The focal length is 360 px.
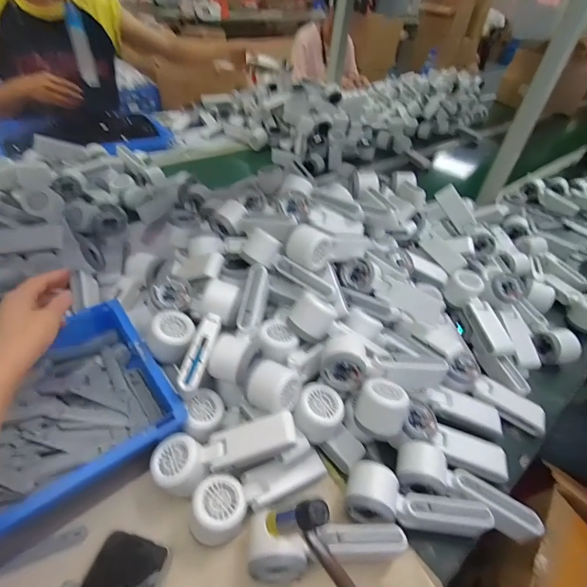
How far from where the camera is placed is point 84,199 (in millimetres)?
864

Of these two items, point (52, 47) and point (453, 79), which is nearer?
point (52, 47)

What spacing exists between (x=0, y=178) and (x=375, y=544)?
0.971m

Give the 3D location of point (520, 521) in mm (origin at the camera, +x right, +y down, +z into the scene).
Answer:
(263, 264, 420)

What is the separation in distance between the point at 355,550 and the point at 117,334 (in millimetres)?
401

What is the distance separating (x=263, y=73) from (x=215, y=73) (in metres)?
0.741

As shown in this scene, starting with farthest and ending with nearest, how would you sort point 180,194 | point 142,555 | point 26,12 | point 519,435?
point 26,12
point 180,194
point 519,435
point 142,555

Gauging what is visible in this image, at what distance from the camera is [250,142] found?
3.906 feet

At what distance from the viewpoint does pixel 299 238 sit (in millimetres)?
529

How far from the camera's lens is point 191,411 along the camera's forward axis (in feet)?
1.496

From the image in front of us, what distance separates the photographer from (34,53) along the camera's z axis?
1107 mm

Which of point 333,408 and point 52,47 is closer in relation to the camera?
point 333,408

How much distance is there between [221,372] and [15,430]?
227 mm

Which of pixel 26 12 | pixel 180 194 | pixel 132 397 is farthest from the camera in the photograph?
pixel 26 12

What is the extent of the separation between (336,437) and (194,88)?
2087mm

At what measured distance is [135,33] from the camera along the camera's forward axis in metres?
1.251

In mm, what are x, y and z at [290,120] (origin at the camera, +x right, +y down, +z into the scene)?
(-12, -584, 1223)

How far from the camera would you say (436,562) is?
1.352ft

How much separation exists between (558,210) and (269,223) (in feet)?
3.156

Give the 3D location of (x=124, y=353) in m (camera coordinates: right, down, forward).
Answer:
(-0.236, 0.084, 0.507)

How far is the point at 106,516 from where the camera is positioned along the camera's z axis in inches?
16.29

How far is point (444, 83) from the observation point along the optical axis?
64.43 inches

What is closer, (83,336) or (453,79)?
(83,336)
